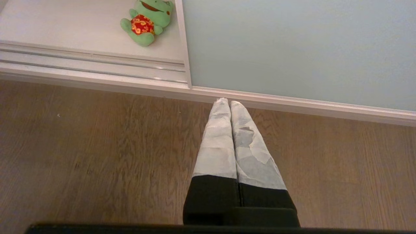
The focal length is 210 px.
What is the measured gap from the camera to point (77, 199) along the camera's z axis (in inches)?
23.86

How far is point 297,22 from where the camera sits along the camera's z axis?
14.89 inches

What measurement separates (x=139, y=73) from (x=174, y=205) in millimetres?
423

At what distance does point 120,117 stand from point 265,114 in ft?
1.597

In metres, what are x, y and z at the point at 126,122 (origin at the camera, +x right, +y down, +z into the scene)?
(-0.270, 0.015, 0.686)

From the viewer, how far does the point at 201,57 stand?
0.501 m

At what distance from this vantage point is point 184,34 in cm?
43.3

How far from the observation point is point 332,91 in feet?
1.915

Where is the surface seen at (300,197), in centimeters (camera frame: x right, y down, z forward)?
(27.9, 24.2, 63.3)

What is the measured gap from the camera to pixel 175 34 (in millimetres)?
706

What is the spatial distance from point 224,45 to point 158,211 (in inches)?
19.14

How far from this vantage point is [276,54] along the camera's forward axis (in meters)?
0.463

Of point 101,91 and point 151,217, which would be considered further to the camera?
point 101,91

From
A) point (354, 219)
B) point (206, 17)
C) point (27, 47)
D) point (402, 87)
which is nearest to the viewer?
point (206, 17)

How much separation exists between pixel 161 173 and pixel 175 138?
4.56 inches

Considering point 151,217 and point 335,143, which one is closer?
point 151,217

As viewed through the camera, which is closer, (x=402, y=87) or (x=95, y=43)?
(x=402, y=87)

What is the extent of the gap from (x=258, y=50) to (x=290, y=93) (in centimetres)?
22.1

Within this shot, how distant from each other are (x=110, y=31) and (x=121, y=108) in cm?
26.8

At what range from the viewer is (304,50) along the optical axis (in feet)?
1.451

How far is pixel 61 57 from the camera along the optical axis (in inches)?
26.77

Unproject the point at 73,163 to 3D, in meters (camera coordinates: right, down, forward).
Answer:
(-0.414, 0.136, 0.638)

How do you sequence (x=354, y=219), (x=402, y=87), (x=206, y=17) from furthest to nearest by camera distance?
(x=354, y=219), (x=402, y=87), (x=206, y=17)
